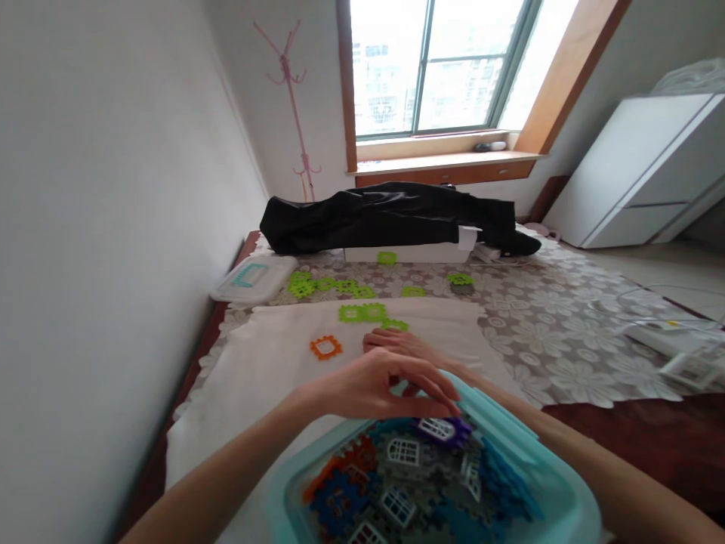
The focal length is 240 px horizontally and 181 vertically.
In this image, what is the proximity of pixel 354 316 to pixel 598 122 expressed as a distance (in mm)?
2828

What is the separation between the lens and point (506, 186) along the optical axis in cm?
201.3

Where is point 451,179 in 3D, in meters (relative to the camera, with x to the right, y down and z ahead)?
(0.716, -0.998, 2.003)

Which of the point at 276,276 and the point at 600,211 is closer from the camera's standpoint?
the point at 276,276

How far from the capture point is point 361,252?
70.1 centimetres

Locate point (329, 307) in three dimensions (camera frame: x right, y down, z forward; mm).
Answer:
(-77, 105, 537)

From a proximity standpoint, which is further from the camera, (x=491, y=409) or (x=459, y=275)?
(x=459, y=275)

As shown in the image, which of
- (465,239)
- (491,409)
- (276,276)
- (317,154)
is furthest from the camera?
(317,154)

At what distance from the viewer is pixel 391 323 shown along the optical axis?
20.48 inches

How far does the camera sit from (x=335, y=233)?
2.085 feet

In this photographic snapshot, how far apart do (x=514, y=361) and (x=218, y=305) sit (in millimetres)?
649

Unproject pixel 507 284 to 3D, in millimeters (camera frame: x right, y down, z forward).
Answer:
(354, 41, 632)

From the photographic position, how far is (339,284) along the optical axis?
2.074 ft

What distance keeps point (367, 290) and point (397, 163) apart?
1.95 m

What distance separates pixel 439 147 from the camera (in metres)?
2.07

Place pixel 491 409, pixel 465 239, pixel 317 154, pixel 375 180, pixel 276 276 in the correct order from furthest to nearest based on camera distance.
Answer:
1. pixel 375 180
2. pixel 317 154
3. pixel 276 276
4. pixel 465 239
5. pixel 491 409

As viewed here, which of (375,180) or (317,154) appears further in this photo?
(375,180)

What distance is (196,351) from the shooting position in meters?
0.47

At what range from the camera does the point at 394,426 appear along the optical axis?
0.29 meters

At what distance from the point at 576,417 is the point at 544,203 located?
2767mm

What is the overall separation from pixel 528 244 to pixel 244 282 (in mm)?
815

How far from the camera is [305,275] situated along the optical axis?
2.194 ft

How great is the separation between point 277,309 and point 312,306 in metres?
0.08
